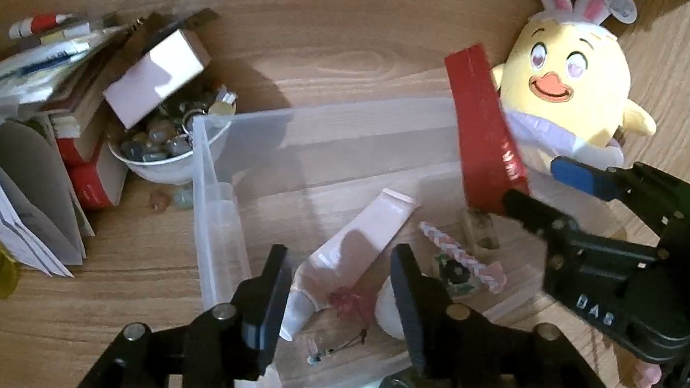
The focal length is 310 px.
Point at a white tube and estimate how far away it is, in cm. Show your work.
Location: (349, 253)
Opposite edges: (325, 243), (358, 280)
Apparent size = sqrt((358 - 325)^2 + (280 - 243)^2) = 50 px
Physical size ≈ 3.1 cm
Depth = focal length * physical size / apparent size = 310 * 3.1 / 50 = 19.2 cm
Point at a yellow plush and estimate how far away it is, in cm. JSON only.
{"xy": [564, 77], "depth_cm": 22.7}
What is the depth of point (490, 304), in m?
0.188
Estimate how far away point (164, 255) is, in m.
0.189
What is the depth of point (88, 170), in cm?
16.4
